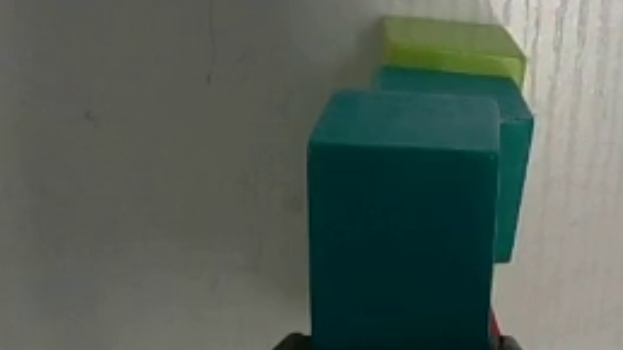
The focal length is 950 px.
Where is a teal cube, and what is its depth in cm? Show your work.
Position in the image: (402, 165)
Edges: (311, 337), (487, 345)
Apparent size = √((487 - 311)² + (345 - 337)²) = 176 px
Real size ≈ 2.5 cm
Depth = focal length × real size / apparent size = 950 × 2.5 / 176 = 13.5 cm
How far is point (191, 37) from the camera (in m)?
0.18
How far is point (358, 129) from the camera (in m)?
0.13
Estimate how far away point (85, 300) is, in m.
0.21
